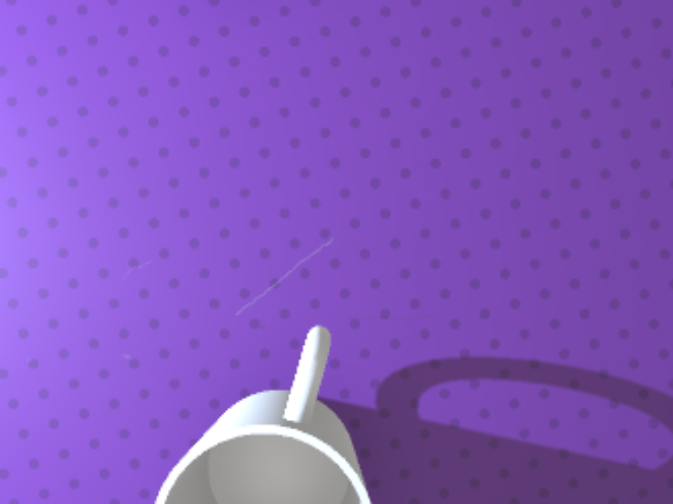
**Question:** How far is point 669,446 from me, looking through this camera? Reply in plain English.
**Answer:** Point 669,446 appears at a camera distance of 341 millimetres.

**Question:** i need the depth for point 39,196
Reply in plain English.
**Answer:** The camera sees point 39,196 at a depth of 343 millimetres.

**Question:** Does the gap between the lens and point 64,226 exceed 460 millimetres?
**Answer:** No.

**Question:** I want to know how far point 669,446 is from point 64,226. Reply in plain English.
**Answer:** The direct distance between point 669,446 and point 64,226 works out to 335 millimetres.

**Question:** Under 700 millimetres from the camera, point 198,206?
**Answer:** Yes.

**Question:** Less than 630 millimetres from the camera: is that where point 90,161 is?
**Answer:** Yes.

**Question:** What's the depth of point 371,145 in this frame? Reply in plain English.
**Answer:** Measured from the camera, point 371,145 is 352 millimetres away.

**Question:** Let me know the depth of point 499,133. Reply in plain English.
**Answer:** The range from the camera to point 499,133 is 355 millimetres.

